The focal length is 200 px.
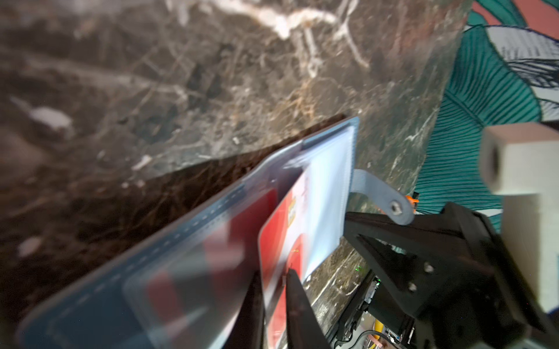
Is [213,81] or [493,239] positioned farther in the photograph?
[493,239]

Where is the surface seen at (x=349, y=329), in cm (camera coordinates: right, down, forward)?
(12.4, 24.7, 32.0)

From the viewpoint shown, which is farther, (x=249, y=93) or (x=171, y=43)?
(x=249, y=93)

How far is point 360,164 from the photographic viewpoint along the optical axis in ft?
0.587

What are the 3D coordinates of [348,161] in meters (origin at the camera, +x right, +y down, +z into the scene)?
(0.054, -0.005, 0.141)

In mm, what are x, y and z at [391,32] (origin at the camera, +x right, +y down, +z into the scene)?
(87, -94, 145)

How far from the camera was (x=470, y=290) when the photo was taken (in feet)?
0.402

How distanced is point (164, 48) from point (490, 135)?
180 millimetres

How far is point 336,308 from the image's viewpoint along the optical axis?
0.271m

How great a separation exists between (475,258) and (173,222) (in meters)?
0.173

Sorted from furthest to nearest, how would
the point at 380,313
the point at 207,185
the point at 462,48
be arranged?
the point at 462,48
the point at 380,313
the point at 207,185

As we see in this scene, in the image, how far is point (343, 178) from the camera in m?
0.144

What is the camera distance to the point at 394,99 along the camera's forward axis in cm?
19.2

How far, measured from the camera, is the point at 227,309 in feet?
0.290

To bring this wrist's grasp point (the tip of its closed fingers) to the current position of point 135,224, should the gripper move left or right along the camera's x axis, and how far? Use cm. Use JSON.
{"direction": "left", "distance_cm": 4.2}

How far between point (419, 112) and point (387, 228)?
0.706 ft

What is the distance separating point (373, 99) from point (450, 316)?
0.498 ft

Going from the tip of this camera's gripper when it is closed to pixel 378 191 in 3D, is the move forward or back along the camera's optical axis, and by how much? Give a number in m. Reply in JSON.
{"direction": "forward", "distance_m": 0.050}

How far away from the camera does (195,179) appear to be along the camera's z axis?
70mm

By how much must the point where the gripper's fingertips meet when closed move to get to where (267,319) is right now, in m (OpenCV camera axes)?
(-0.002, 0.022, 0.007)

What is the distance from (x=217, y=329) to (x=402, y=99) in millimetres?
246

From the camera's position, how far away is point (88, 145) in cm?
4.8

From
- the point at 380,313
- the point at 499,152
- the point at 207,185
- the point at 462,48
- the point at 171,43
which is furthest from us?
the point at 462,48

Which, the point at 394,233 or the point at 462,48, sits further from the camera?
the point at 462,48

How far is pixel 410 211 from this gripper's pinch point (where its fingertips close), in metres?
0.096

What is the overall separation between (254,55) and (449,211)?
0.623 ft

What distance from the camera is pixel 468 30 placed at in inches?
15.01
